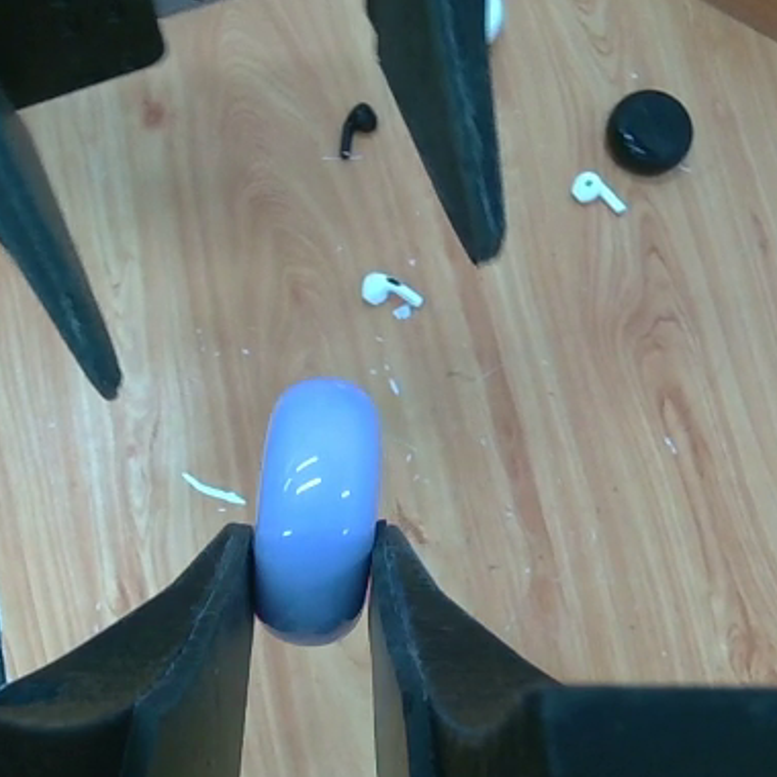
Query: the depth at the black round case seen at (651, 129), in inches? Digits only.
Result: 17.3
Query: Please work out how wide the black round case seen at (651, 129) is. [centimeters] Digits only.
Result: 4.8
